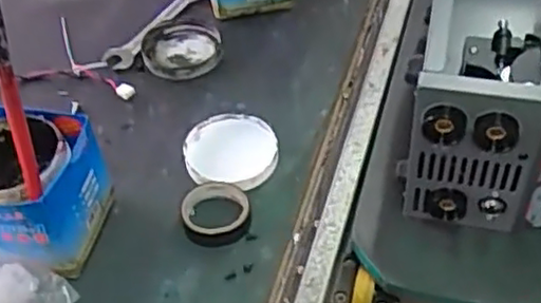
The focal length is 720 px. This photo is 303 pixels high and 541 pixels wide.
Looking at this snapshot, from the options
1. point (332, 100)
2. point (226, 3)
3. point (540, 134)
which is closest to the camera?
point (540, 134)

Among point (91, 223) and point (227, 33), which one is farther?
point (227, 33)

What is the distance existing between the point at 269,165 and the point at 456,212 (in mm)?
169

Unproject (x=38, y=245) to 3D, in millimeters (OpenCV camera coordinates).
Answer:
(-178, 72, 560)

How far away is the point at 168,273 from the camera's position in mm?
596

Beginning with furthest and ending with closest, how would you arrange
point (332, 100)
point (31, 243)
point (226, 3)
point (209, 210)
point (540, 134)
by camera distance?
point (226, 3) > point (332, 100) > point (209, 210) > point (31, 243) > point (540, 134)

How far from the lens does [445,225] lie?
60.4 cm

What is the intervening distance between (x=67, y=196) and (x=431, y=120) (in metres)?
0.283

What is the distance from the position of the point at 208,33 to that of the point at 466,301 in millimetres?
399

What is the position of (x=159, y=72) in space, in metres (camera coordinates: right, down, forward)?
(-0.115, -0.082, 0.748)

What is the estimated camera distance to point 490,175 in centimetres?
55.1

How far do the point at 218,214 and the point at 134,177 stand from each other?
0.094 meters

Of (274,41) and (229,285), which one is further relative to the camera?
(274,41)

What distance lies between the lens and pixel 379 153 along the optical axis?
25.64 inches

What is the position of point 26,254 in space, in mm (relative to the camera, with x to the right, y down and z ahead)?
(-191, 81, 574)

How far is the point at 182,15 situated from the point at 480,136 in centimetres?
40.1

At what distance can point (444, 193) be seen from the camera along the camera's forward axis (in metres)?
0.578

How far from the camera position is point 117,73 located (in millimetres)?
752

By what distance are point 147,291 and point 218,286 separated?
0.057m

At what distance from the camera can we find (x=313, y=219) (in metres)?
0.634

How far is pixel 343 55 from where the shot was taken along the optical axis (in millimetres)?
762

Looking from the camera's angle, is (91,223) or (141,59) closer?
(91,223)

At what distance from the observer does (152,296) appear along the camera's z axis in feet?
1.918
